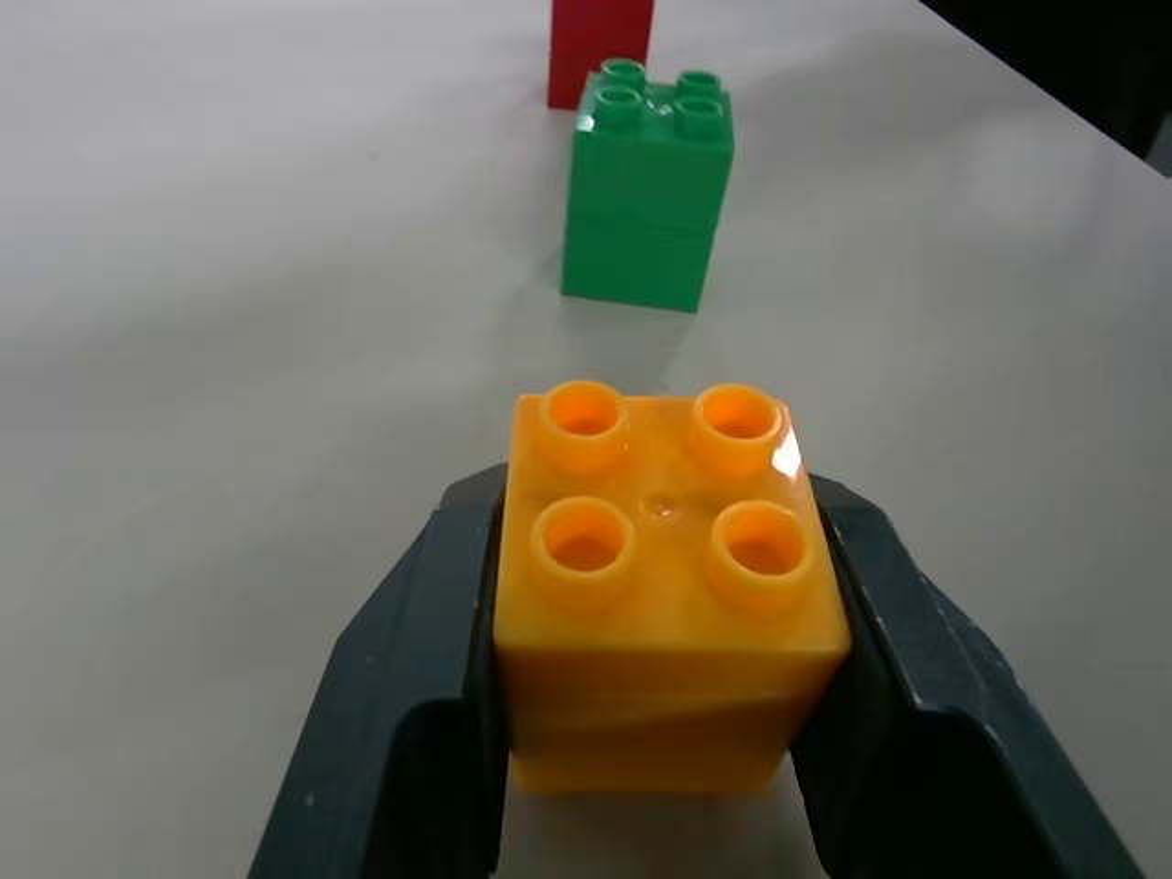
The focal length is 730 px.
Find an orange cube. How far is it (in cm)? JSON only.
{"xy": [672, 636], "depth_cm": 6.4}
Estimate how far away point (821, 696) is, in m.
0.07
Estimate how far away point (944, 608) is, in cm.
6.6
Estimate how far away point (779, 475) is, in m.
0.08
